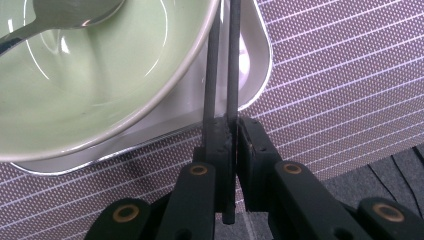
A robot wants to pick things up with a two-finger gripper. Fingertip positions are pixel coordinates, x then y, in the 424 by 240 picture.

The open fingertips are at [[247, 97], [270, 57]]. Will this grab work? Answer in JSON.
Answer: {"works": false, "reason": "too_narrow"}

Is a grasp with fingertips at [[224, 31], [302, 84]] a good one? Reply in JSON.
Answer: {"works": false, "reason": "blocked"}

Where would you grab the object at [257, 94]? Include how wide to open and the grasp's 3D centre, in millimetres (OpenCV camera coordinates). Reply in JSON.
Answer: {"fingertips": [[238, 67], [278, 87]], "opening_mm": 26, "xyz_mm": [27, -25, 125]}

